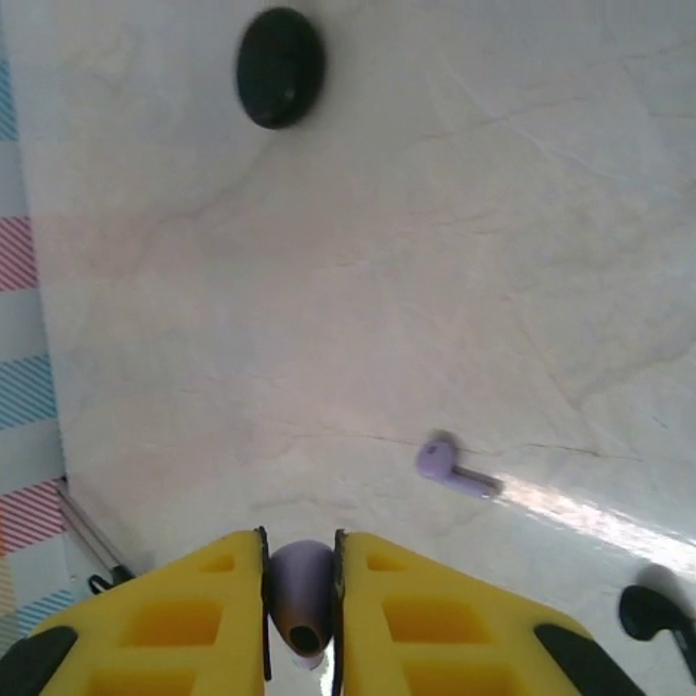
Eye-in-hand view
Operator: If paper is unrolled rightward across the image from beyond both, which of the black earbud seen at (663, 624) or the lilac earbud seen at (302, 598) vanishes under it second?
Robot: The black earbud
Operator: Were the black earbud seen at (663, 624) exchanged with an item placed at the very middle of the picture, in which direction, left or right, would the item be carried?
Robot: Right
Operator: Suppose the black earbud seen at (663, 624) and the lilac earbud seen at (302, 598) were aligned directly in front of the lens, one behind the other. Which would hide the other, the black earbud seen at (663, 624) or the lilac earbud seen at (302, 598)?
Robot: The lilac earbud
